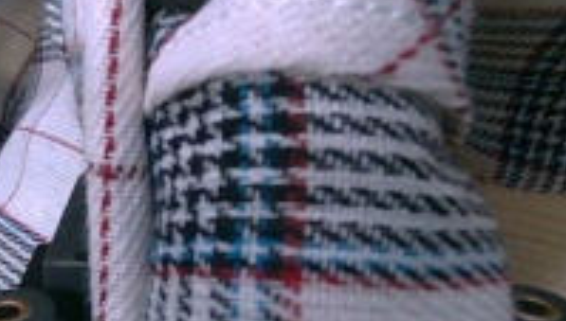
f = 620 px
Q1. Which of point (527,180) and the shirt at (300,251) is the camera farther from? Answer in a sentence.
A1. Point (527,180), it's more distant.

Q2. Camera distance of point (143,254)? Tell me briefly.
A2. Roughly 6.7 centimetres from the viewpoint.

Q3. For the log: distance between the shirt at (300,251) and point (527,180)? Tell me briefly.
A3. Around 12.4 centimetres.

